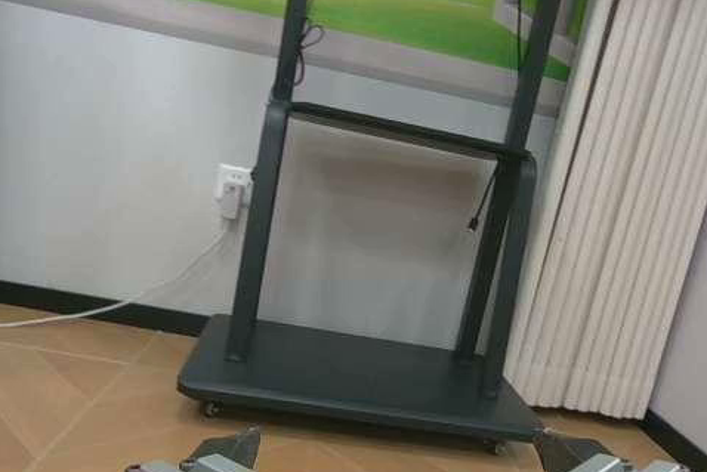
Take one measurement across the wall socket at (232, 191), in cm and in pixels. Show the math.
True size ≈ 12.6 cm
Endpoints: (232, 166), (232, 219)
Apparent size = 219 - 166 = 53 px
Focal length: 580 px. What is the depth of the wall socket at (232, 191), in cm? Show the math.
Distance from the camera = focal length * true size / apparent size = 580 * 12.6 / 53 = 137.9 cm
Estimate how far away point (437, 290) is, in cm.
146.5
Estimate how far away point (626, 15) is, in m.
1.20
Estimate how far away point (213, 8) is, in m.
1.27
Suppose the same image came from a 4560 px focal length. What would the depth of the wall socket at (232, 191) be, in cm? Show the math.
Distance from the camera = focal length * true size / apparent size = 4560 * 12.6 / 53 = 1084.1 cm
